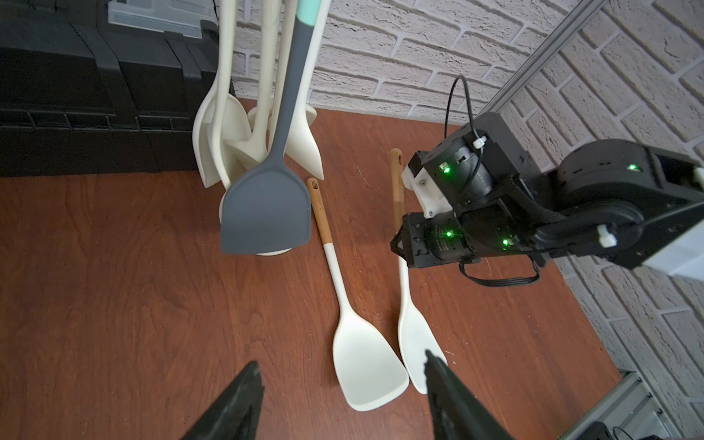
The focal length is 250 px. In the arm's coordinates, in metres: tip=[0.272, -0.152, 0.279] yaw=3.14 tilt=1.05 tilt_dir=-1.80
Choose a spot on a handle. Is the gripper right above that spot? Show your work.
Handle: pixel (326, 230)
Going straight down, the gripper lands at: (270, 378)
Error right in the image ≈ 0.059 m
Error up in the image ≈ 0.204 m
Image right, in the arm's axes = (cos(yaw), sin(yaw)) = (cos(3.14), sin(3.14)) = (-1.000, 0.002)
Image up, in the arm's axes = (-sin(yaw), cos(yaw)) = (-0.002, -1.000)
Move = error right × image right + error up × image up = 0.059 × (-1.000, 0.002) + 0.204 × (-0.002, -1.000) = (-0.059, -0.204) m
Target = tip + move = (0.272, -0.152) + (-0.059, -0.204) = (0.213, -0.356) m
Length of the move = √((-0.059)² + (-0.204)²) = 0.212 m
Lined up (within 0.02 m)? 0.212 ≥ 0.02, so no
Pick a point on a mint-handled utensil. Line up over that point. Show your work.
Mint-handled utensil: pixel (267, 197)
Going straight down, the gripper lands at: (270, 378)
Error right in the image ≈ -0.041 m
Error up in the image ≈ 0.142 m
Image right, in the arm's axes = (cos(yaw), sin(yaw)) = (cos(3.14), sin(3.14)) = (-1.000, 0.002)
Image up, in the arm's axes = (-sin(yaw), cos(yaw)) = (-0.002, -1.000)
Move = error right × image right + error up × image up = -0.041 × (-1.000, 0.002) + 0.142 × (-0.002, -1.000) = (0.041, -0.142) m
Target = tip + move = (0.272, -0.152) + (0.041, -0.142) = (0.313, -0.294) m
Length of the move = √(0.041² + (-0.142)²) = 0.148 m
Already lined up (within 0.02 m)? 0.148 ≥ 0.02, so no
